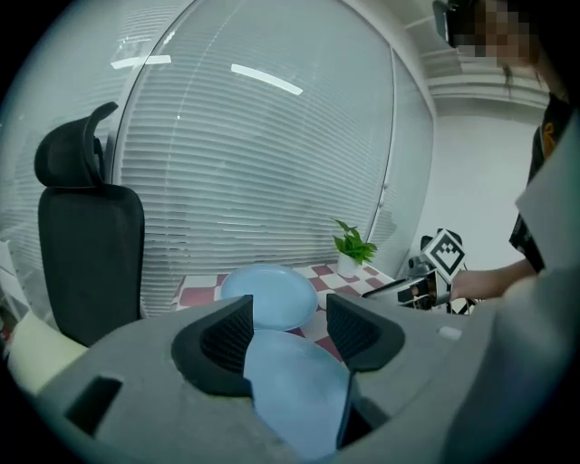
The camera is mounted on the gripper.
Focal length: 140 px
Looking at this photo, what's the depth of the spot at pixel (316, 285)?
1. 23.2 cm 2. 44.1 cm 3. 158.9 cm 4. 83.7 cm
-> 2.
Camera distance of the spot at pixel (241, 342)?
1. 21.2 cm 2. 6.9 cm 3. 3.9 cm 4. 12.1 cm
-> 2.
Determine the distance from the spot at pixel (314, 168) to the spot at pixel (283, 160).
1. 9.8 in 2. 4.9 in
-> 2.
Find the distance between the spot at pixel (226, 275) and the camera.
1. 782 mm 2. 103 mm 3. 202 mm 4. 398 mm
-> 4.
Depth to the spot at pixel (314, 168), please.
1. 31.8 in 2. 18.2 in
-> 2.
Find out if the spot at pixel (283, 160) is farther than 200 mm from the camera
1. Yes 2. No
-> 1.
